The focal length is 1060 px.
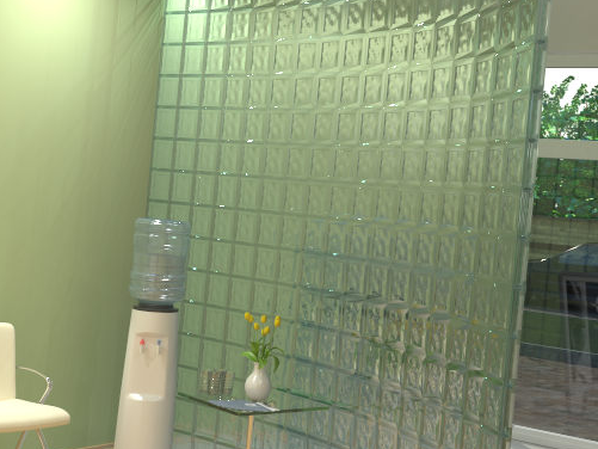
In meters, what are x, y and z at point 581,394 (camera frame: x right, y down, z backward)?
(2.12, 1.28, -7.79)

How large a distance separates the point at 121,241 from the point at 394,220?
2.15 metres

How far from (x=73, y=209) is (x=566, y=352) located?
3.80m

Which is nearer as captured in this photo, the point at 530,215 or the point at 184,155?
the point at 530,215

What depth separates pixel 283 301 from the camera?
604 cm

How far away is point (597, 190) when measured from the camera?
25.5 ft

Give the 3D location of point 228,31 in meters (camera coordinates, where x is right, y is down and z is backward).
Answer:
(-0.42, -1.17, -6.49)

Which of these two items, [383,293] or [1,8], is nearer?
[383,293]

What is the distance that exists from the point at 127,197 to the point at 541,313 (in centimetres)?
330

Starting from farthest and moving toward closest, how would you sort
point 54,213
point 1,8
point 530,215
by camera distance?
point 54,213, point 1,8, point 530,215

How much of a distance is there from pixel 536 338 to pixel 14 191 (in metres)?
4.06

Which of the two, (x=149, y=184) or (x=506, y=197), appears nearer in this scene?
(x=506, y=197)

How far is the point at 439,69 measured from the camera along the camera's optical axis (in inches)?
199

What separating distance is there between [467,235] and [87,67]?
9.31 ft

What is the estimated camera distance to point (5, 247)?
610 centimetres

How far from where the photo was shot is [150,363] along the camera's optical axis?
583 cm

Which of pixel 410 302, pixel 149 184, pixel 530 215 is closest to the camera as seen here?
pixel 530 215

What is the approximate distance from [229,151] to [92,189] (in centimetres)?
87

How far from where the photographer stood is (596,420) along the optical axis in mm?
7706

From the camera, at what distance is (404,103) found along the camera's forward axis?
5.31m

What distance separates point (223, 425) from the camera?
250 inches

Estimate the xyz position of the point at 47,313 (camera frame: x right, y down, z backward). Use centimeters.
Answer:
(-147, 52, -636)

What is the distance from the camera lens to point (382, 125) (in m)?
5.46
